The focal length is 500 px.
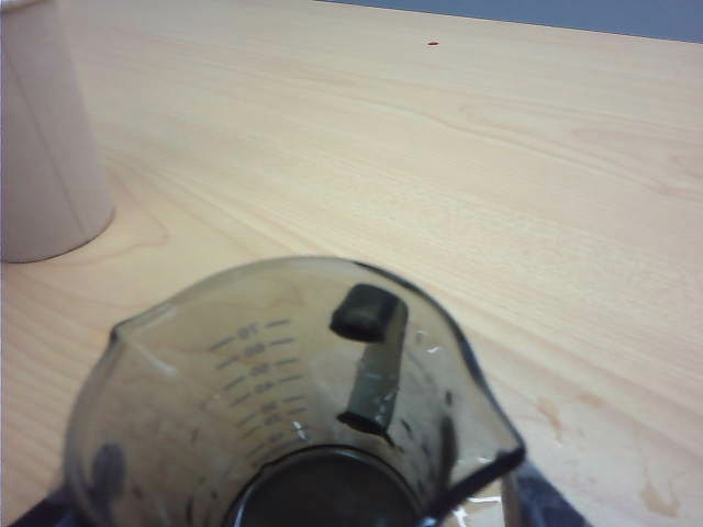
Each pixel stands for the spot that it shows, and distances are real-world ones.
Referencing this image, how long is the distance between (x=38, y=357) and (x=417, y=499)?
4.98 inches

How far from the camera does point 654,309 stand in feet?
0.536

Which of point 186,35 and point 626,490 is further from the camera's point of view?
point 186,35

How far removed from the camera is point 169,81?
0.367 metres

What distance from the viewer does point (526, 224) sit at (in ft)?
0.670

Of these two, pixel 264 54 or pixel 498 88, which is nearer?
pixel 498 88

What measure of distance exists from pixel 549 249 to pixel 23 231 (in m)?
0.201

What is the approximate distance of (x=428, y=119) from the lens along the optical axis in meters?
0.292

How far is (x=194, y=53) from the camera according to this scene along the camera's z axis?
1.386 feet

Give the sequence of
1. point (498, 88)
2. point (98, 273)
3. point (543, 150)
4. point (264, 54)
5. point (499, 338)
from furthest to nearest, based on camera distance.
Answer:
1. point (264, 54)
2. point (498, 88)
3. point (543, 150)
4. point (98, 273)
5. point (499, 338)

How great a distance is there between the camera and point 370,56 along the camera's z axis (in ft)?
1.280

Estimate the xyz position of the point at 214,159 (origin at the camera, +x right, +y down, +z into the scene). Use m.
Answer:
(-0.076, -0.054, 0.265)

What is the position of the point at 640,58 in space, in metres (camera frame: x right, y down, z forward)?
(0.198, -0.142, 0.350)

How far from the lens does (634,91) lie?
12.02 inches

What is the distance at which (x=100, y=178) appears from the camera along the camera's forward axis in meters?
0.212

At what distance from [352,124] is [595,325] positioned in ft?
0.600

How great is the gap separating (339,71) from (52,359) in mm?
280
